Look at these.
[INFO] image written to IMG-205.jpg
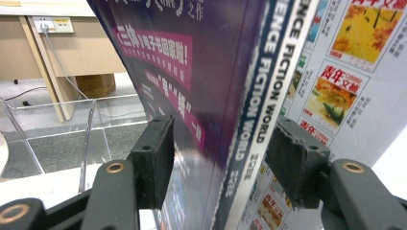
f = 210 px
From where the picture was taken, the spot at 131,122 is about 0.264 m away.
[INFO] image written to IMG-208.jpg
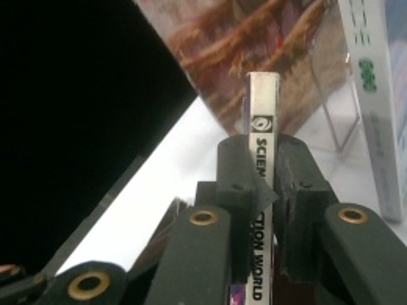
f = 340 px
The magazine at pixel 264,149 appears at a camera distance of 0.107 m.
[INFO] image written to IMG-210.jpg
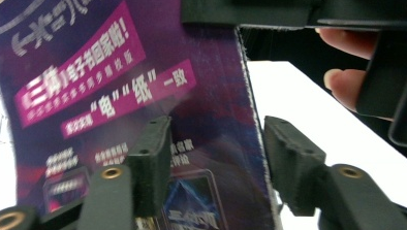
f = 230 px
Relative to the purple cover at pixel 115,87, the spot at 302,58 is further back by 1.136 m.
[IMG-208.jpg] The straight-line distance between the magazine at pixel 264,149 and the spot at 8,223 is 1.240 m.
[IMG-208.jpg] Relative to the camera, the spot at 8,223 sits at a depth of 1.143 m.
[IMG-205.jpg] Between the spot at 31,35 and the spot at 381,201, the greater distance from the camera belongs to the spot at 31,35.
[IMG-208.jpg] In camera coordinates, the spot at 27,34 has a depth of 1.020 m.
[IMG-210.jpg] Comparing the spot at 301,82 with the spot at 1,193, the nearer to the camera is the spot at 1,193.
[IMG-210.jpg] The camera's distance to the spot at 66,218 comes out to 0.063 m.
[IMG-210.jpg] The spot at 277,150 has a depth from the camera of 0.083 m.
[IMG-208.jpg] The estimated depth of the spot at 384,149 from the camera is 0.191 m.
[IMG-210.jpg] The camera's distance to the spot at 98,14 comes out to 0.129 m.
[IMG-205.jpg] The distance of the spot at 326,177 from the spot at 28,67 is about 1.581 m.
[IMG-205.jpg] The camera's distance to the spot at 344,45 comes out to 0.101 m.
